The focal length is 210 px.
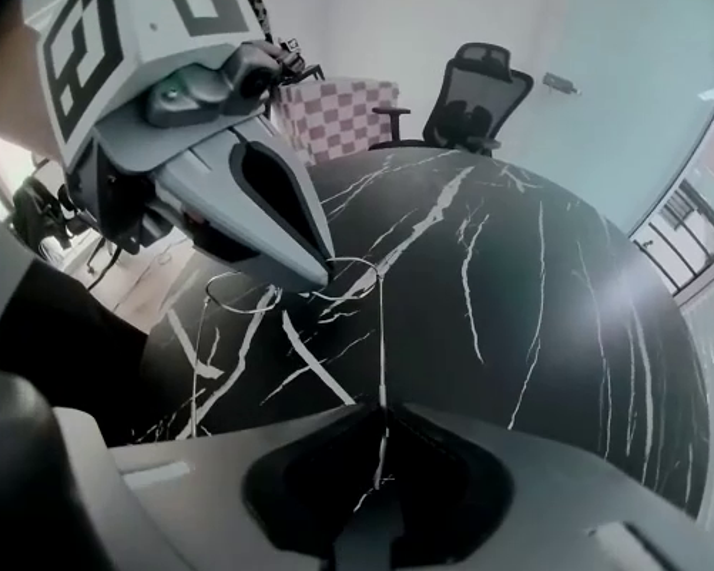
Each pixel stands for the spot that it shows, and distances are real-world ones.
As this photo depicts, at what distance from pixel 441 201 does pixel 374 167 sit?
139mm

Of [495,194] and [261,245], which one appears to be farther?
[495,194]

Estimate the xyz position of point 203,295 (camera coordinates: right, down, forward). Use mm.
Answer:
(-154, 8, 196)

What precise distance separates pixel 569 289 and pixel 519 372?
0.138 meters

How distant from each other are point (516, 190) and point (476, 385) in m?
0.357

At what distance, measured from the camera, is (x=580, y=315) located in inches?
6.05

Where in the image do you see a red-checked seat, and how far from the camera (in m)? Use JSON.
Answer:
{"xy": [338, 104], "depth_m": 0.924}

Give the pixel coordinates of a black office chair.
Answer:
(475, 94)

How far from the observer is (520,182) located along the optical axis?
0.321 meters

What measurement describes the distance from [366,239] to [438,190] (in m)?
0.155

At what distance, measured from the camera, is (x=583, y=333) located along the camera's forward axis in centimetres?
14.1

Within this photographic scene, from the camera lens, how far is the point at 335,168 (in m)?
0.341

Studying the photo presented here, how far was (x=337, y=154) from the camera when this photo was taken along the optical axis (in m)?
1.119

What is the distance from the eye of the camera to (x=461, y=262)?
201 mm

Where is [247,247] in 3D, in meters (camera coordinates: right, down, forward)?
(-0.051, -0.018, 0.096)

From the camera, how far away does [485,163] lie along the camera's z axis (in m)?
0.364

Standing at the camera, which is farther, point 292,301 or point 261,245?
point 292,301

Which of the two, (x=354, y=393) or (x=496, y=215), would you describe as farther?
(x=496, y=215)

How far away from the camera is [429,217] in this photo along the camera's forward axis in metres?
0.248
